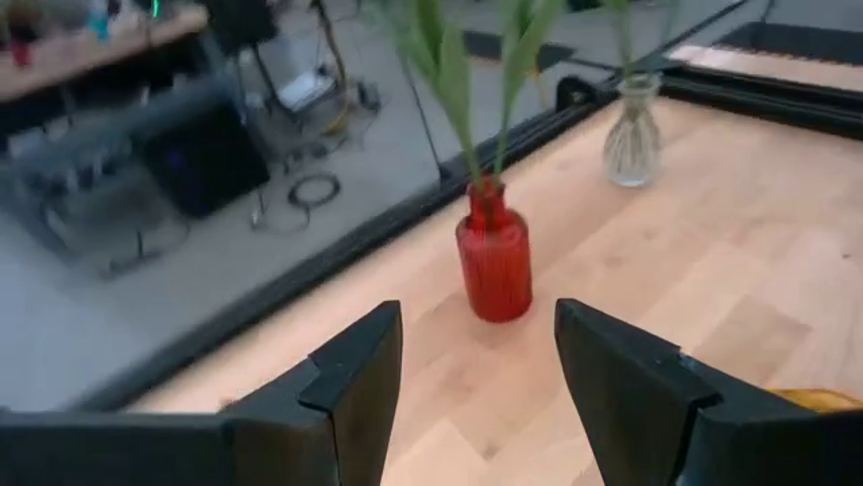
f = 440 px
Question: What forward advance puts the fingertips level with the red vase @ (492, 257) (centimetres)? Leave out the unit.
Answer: 22.0

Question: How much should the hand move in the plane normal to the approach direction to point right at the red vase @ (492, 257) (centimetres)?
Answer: 3.4 to the right, 6.7 down

